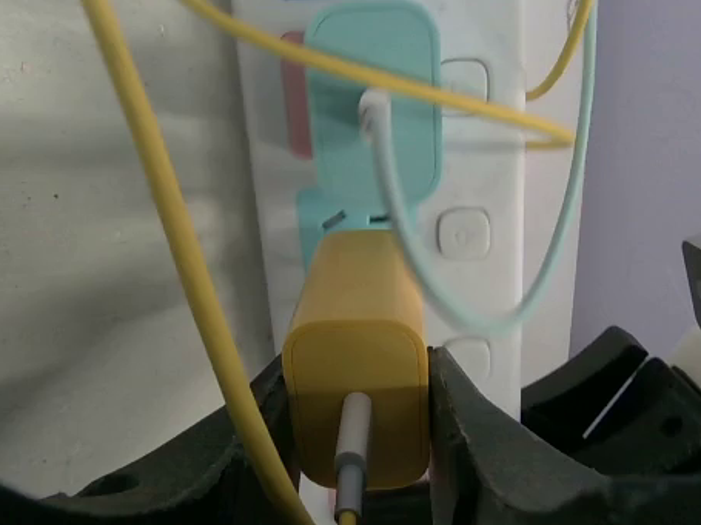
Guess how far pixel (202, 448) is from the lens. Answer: 8.8 cm
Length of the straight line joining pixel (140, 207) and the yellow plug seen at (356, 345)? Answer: 8.0 cm
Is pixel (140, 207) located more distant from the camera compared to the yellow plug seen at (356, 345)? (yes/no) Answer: yes
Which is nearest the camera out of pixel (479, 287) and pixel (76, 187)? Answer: pixel (76, 187)
